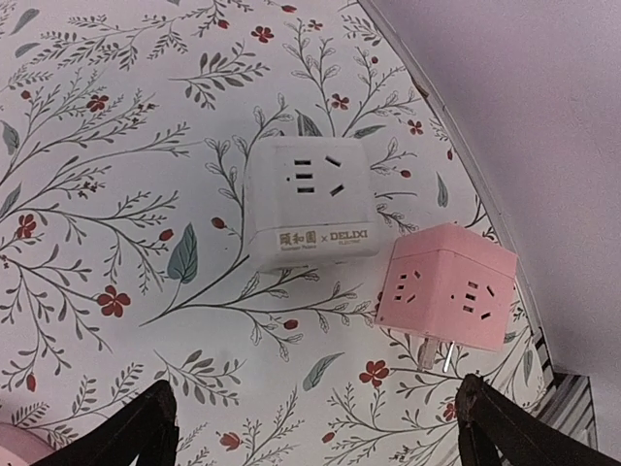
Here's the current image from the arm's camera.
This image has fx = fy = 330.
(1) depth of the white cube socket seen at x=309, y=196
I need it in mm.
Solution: around 140 mm
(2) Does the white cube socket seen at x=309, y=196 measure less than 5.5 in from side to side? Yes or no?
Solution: yes
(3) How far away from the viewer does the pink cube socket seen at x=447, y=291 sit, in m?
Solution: around 0.150 m
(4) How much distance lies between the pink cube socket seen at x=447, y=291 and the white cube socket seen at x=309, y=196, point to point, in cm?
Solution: around 8.1 cm
